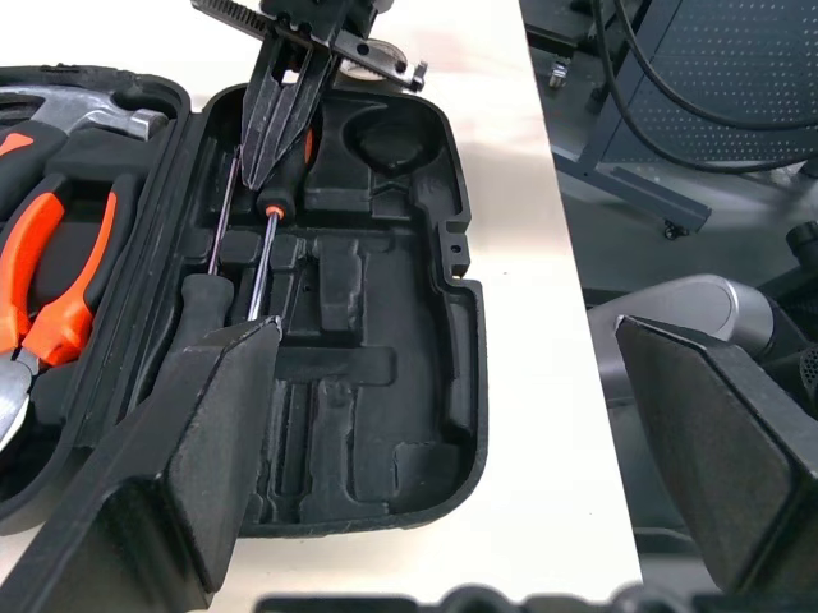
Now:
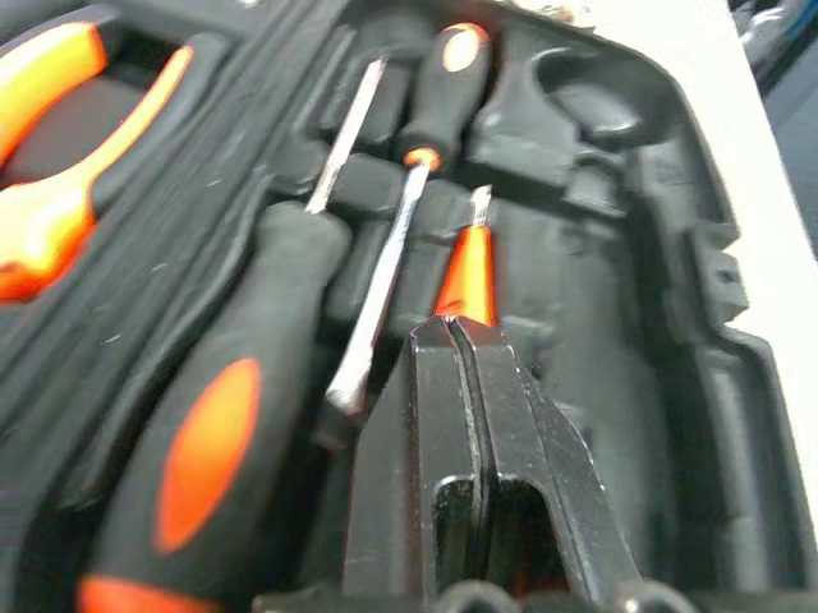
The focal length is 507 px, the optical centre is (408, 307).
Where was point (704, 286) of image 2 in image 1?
[442, 258]
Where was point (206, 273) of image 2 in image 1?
[159, 324]
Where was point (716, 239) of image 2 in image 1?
[456, 225]
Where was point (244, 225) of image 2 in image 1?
[175, 290]
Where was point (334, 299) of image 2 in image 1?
[232, 320]
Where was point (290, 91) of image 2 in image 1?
[182, 201]
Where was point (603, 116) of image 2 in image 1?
[396, 150]
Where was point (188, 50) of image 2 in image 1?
[114, 190]
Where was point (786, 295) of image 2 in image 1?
[533, 240]
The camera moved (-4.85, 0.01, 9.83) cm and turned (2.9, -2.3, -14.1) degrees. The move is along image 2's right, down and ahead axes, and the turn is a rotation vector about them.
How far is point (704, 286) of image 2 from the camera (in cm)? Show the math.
Same point in image 1: (442, 258)
Lens distortion: small
With the camera's turn undone = (442, 258) rotated by (-2.9, 2.3, 14.1) degrees = (470, 296)
Parallax in x = 470 - 704 = -234 px
Pixels from centre = 470 - 408 = 62 px
Depth = (focal length * move right - pixels from centre * move ahead) / parallax = (507 * (-4.85) - 62 * 9.83) / (-234) = (-2458.95 - 609.46) / (-234) = -3068.41 / (-234) = 13.1 cm
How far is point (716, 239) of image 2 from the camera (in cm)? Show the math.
Same point in image 1: (456, 225)
Lens distortion: small
With the camera's turn undone = (456, 225) rotated by (-2.9, 2.3, 14.1) degrees = (491, 267)
Parallax in x = 491 - 716 = -225 px
Pixels from centre = 491 - 408 = 83 px
Depth = (focal length * move right - pixels from centre * move ahead) / parallax = (507 * (-4.85) - 83 * 9.83) / (-225) = (-2458.95 - 815.89) / (-225) = -3274.84 / (-225) = 14.6 cm
